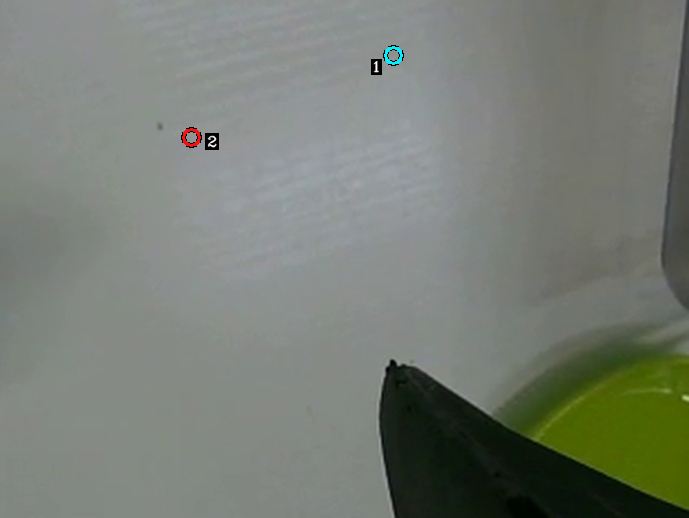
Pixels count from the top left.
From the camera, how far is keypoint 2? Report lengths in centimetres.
23.1 cm
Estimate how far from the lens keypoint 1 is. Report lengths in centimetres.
25.2 cm
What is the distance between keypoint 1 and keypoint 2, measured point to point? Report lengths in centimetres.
6.5 cm
